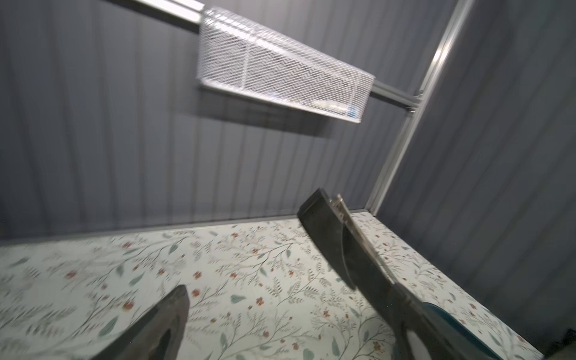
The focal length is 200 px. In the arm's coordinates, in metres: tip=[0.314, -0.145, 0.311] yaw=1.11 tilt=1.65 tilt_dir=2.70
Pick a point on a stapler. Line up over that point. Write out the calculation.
Stapler: at (359, 258)
Spot straight below the gripper: below the picture
Error right in the picture ~ 0.048 m
Error up in the picture ~ 0.036 m
Picture right, in the arm's axes = (cos(yaw), sin(yaw)) = (cos(1.11), sin(1.11)) = (0.445, 0.896)
Picture up, in the arm's axes = (-sin(yaw), cos(yaw)) = (-0.896, 0.445)
Move = error right * picture right + error up * picture up = 0.048 * (0.445, 0.896) + 0.036 * (-0.896, 0.445) = (-0.011, 0.059) m
Target = tip + move = (0.314, -0.145) + (-0.011, 0.059) = (0.303, -0.086) m
Length of the move = sqrt((-0.011)**2 + 0.059**2) = 0.060 m
Lined up before moving (within 0.02 m)? 0.060 >= 0.02, so no
